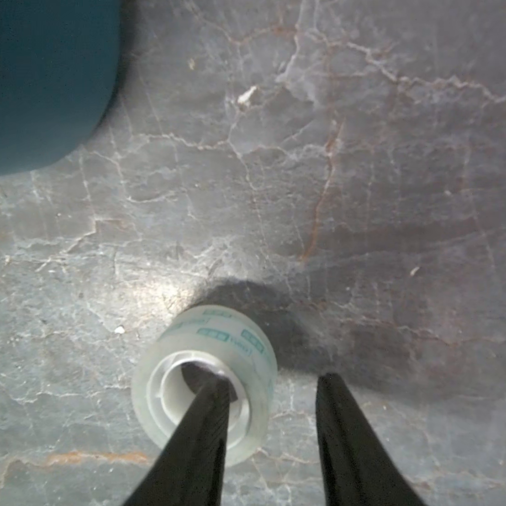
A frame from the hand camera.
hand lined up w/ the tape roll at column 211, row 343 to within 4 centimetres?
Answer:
Yep.
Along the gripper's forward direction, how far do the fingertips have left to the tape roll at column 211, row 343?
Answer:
Estimated 0.7 centimetres.
